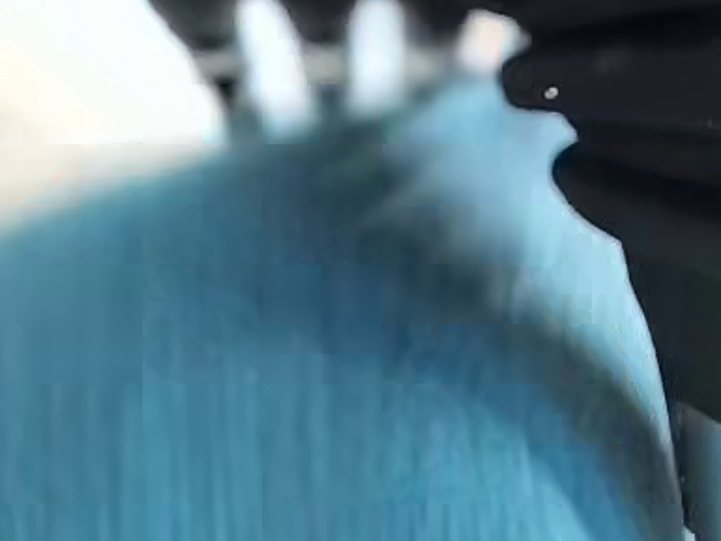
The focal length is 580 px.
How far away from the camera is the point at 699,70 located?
64 millimetres

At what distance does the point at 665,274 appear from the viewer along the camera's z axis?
0.09 meters

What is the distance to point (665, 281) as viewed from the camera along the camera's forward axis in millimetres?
89

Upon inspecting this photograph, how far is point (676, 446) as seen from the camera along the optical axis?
0.343ft

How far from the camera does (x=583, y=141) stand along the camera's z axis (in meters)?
0.09

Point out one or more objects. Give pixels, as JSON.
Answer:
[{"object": "blue cloth", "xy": [251, 420]}]

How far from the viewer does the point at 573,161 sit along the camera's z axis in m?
0.09

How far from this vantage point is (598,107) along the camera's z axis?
0.07 metres

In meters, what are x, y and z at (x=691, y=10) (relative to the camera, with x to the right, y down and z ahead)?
(0.037, -0.029, 0.064)

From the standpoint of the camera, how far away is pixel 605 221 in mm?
85
